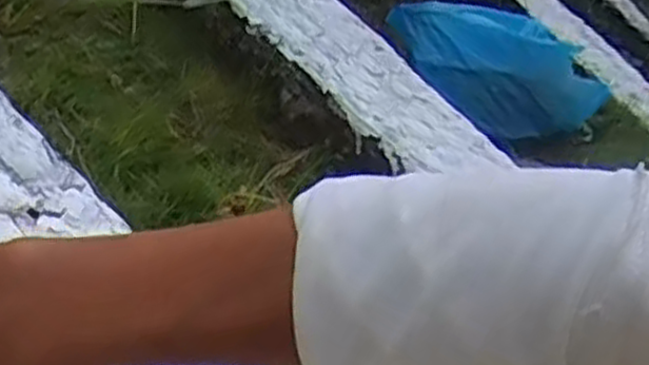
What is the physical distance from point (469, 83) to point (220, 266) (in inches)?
31.35

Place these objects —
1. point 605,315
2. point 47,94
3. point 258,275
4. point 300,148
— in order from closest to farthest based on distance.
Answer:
point 605,315, point 258,275, point 47,94, point 300,148

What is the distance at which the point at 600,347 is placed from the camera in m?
0.232

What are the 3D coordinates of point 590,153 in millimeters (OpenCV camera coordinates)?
(364, -40, 1110)

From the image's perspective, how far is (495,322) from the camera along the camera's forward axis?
238mm

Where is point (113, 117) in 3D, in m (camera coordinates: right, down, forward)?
(-0.162, -0.050, 0.624)

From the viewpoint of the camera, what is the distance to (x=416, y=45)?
1.024m

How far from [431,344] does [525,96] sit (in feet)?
2.735

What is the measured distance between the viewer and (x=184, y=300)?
0.256 m

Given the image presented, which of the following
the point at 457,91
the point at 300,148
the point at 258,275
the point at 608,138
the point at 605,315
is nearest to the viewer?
the point at 605,315

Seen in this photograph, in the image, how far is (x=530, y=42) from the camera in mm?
1024

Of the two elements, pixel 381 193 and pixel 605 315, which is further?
pixel 381 193

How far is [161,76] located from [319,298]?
499 mm

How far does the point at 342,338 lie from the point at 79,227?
0.272m

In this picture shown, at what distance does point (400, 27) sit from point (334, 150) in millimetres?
349

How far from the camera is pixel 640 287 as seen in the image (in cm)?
22.4

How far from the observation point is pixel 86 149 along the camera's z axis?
0.566m

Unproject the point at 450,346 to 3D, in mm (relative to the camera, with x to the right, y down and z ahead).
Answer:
(38, 49, 244)

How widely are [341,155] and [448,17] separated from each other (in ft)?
1.131

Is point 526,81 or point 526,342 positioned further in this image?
point 526,81

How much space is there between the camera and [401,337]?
24.6cm

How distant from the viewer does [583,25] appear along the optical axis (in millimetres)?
1321

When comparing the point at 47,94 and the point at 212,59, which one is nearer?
the point at 47,94
